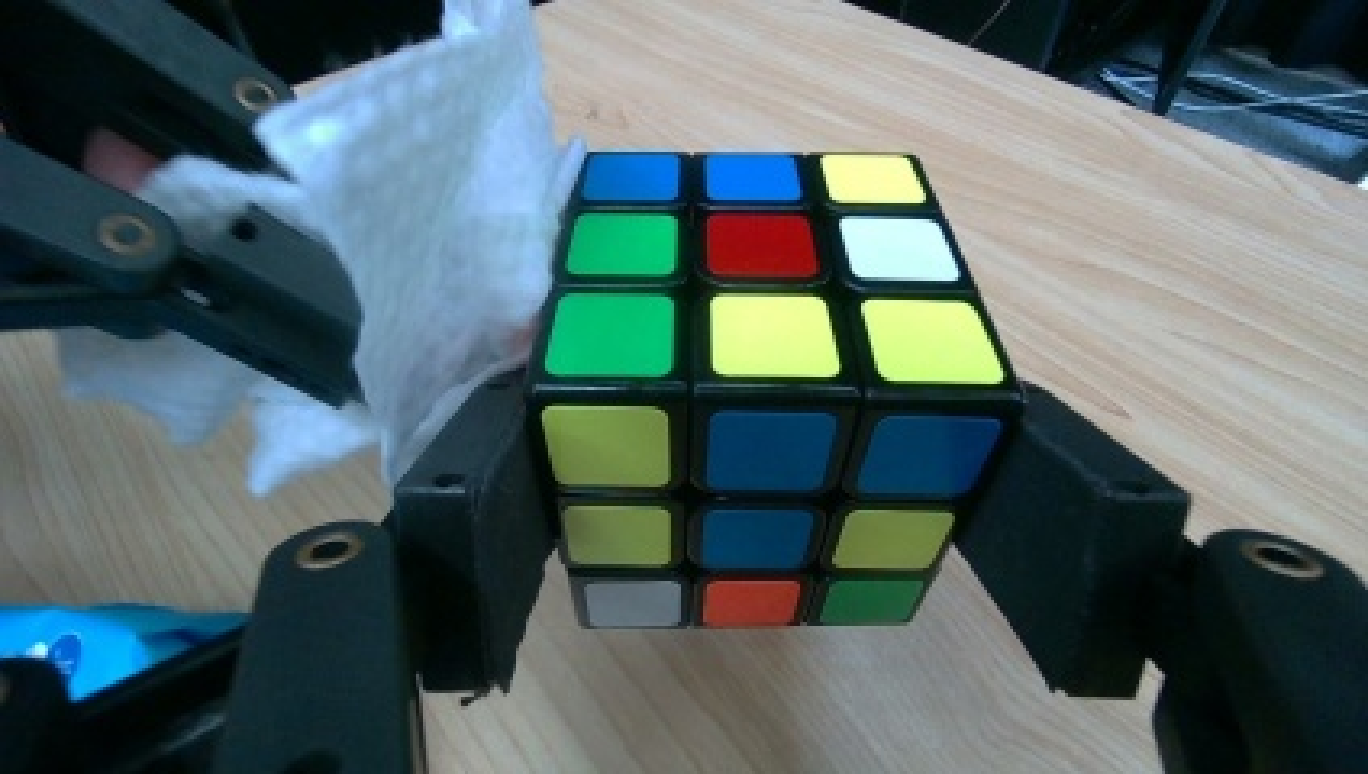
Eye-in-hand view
1. Would a gripper starting at the left edge of the image have more or less risk of hitting the wipe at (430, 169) than one at the right edge?
More
2. Suppose the wipe gets flicked horizontally so it crosses the whole picture before leaving. Does it go left or right?
Right
